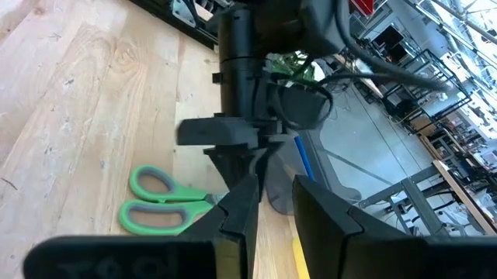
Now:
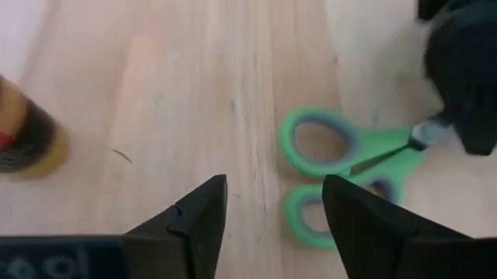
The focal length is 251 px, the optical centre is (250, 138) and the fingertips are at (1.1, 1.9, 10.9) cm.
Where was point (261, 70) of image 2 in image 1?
[127, 145]
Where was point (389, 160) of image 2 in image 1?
[190, 202]
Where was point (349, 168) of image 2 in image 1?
[164, 199]
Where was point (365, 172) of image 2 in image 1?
[173, 204]
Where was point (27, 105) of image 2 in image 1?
out of view
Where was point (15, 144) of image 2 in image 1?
out of view
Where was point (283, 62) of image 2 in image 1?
[142, 144]
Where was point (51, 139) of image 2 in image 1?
out of view
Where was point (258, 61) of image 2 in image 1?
[126, 141]
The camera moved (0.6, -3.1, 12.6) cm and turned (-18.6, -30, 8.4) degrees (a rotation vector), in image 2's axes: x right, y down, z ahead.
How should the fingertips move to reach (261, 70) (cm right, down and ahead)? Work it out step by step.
Match in image 1: (127, 145)
Lens distortion: small
With the camera's turn undone = (127, 145) rotated by (18.6, 30, -8.4) degrees = (262, 71)
Disparity in x = 262 − 261 = 1 px, too small to triangulate
Depth by eye ≈ 16.9 cm
Right of the camera = (x − centre x) × depth ÷ focal length = (261 − 250) × 16.9 ÷ 251 = 0.7 cm
Down from the camera = (y − centre y) × depth ÷ focal length = (70 − 138) × 16.9 ÷ 251 = -4.6 cm
Offset = (right, down, depth) − fingertips = (0.7, -4.6, 16.9) − (1.1, 1.9, 10.9) = (-0.4, -6.5, 6.0) cm
Between the fingers? no
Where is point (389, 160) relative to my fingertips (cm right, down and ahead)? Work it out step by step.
Match in image 1: (190, 202)
Lens distortion: small
With the camera's turn undone = (190, 202) rotated by (18.6, 30, -8.4) degrees = (329, 116)
Disparity in x = 329 − 389 = -60 px
Pixels from centre = 329 − 250 = 79 px
Depth = (focal length × move right − pixels from centre × move ahead) ÷ disparity = (251 × 0.6 − 79 × 12.6) ÷ (-60) = (150.6 − 995.4) ÷ (-60) = -844.8 ÷ (-60) = 14.1 cm
Right of the camera = (x − centre x) × depth ÷ focal length = (389 − 250) × 14.1 ÷ 251 = 7.8 cm
Down from the camera = (y − centre y) × depth ÷ focal length = (160 − 138) × 14.1 ÷ 251 = 1.2 cm
Offset = (right, down, depth) − fingertips = (7.8, 1.2, 14.1) − (1.1, 1.9, 10.9) = (6.7, -0.7, 3.2) cm
Between the fingers? no
